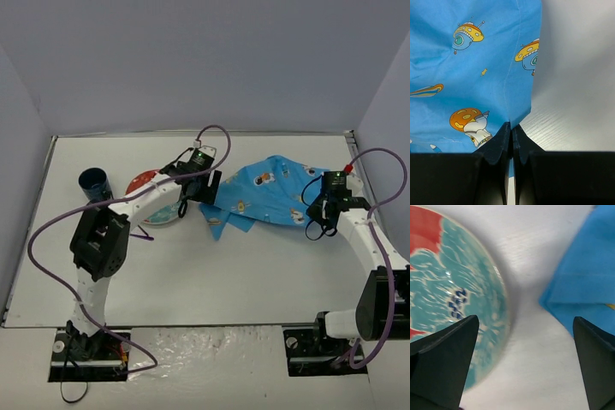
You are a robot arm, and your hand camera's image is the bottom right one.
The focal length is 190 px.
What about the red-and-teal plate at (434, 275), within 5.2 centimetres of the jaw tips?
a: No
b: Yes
a: No
